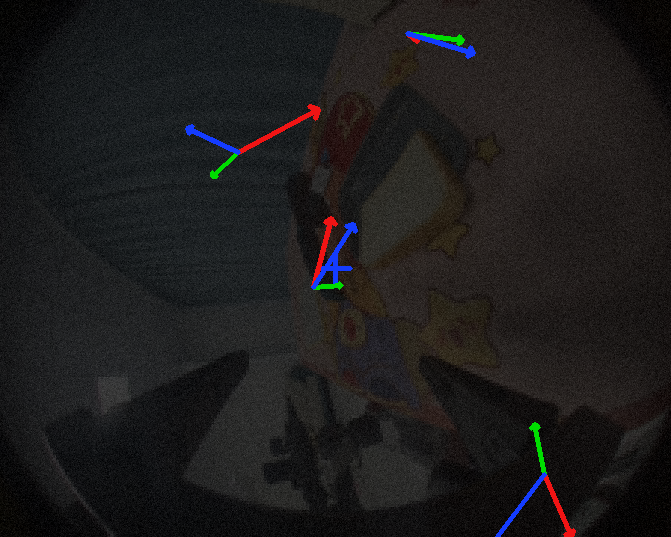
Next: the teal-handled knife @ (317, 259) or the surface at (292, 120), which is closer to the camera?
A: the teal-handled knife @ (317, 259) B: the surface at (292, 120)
A: the teal-handled knife @ (317, 259)
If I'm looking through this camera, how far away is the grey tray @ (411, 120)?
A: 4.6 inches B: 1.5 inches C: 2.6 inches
A: 4.6 inches
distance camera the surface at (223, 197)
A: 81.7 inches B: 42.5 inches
B: 42.5 inches
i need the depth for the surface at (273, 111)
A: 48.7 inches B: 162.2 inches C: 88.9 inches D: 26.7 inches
D: 26.7 inches
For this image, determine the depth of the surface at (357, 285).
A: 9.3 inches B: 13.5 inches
A: 9.3 inches
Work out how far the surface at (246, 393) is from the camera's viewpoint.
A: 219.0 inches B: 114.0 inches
B: 114.0 inches
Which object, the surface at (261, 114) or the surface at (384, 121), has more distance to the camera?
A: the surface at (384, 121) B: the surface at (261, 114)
B: the surface at (261, 114)
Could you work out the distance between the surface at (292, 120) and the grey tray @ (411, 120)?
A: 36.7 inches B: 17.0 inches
A: 36.7 inches
